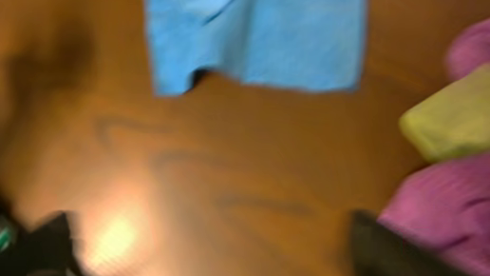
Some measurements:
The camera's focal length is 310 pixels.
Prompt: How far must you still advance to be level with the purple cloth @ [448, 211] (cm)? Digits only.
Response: 17.2

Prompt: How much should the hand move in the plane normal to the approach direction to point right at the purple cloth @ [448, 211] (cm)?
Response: right by 24.4, down by 14.1

